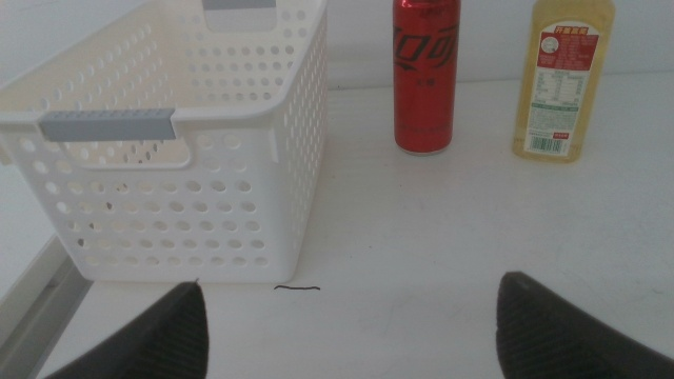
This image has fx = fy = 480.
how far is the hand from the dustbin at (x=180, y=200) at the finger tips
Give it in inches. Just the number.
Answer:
8
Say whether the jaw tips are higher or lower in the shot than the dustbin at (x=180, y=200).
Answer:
lower
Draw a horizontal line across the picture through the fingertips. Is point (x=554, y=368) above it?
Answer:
no
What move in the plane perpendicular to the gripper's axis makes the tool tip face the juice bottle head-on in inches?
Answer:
right by 7 / up by 0
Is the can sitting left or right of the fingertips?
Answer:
right
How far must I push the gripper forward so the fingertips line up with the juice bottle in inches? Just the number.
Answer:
11
